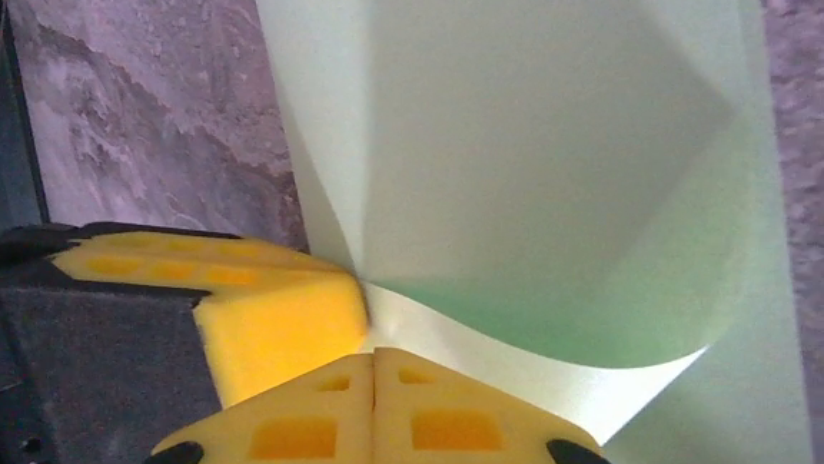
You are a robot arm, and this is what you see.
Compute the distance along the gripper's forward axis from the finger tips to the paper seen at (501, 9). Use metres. 0.017 metres.
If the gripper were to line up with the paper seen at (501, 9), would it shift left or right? Right.
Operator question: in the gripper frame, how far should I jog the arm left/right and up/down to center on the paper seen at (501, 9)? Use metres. Right by 0.019 metres / up by 0.058 metres.
